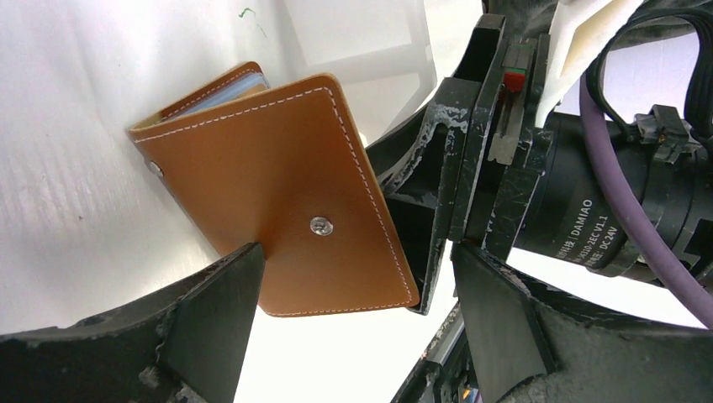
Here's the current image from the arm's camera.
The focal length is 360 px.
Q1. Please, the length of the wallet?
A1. roughly 11.9 cm

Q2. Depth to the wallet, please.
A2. roughly 11.6 cm

